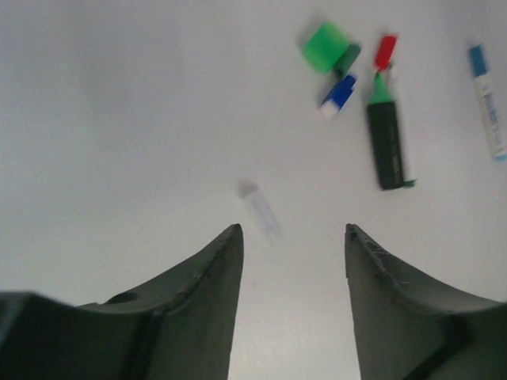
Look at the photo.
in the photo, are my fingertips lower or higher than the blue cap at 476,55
Lower.
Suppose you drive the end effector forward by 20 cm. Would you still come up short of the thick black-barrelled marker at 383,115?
Nope.
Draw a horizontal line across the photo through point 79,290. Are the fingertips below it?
Nope.
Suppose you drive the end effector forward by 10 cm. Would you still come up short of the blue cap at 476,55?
Yep.
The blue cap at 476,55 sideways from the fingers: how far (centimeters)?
right 18.6
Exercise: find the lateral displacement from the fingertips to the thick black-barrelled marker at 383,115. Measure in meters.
right 0.072
